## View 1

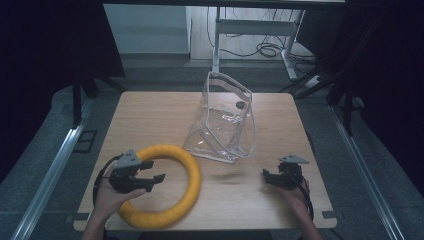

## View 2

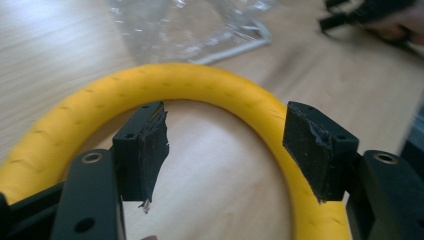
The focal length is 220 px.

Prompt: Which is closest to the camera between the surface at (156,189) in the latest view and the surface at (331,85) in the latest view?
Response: The surface at (156,189) in the latest view

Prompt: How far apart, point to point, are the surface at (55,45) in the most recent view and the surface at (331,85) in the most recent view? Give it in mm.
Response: Approx. 383 mm

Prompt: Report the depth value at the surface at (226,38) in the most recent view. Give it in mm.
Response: Approx. 336 mm

